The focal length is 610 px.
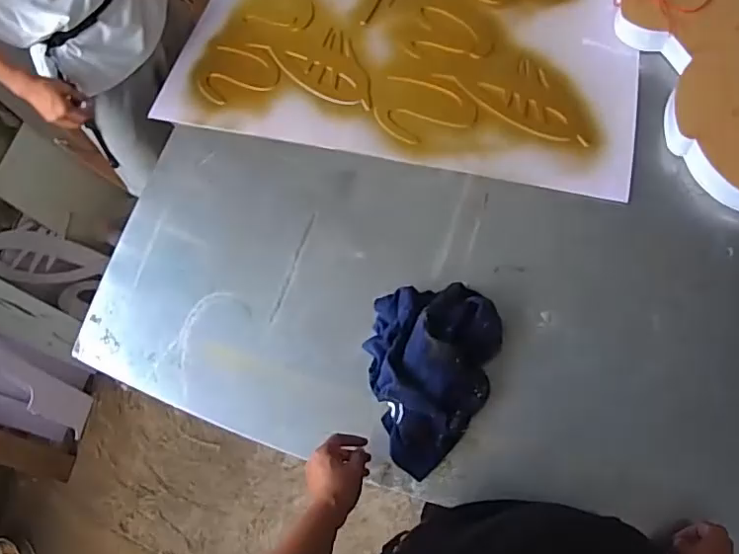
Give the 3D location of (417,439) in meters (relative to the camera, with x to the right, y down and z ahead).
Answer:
(0.067, 0.229, 0.830)

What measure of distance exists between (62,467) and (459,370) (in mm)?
1499

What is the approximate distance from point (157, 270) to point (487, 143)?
616 mm

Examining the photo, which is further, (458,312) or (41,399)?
(41,399)

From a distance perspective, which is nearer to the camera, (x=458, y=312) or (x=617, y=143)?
(x=458, y=312)

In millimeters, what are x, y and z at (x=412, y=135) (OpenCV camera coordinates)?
(74, -241, 1020)

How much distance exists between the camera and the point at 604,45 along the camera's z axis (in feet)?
3.316

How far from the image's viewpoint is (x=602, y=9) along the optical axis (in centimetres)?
104.1

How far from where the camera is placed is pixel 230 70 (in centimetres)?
113.7

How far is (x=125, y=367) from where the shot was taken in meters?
0.974

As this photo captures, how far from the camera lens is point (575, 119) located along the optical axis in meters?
0.983

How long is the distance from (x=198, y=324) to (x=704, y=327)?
809 mm

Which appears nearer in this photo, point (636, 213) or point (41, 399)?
point (636, 213)

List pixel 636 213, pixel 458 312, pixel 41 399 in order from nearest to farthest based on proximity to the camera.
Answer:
pixel 458 312 < pixel 636 213 < pixel 41 399

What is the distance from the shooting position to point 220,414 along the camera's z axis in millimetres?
922

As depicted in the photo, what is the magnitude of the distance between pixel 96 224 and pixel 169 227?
0.827 metres

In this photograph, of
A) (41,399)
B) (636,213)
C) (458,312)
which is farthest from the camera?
(41,399)

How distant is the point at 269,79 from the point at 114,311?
52.8cm

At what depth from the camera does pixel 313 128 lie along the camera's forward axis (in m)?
1.057

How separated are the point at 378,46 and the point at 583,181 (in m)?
0.464

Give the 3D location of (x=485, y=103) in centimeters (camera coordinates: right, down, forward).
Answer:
(20.5, -29.9, 101.6)

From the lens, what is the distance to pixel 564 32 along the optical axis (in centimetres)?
103.7

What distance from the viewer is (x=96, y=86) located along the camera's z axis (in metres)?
1.050
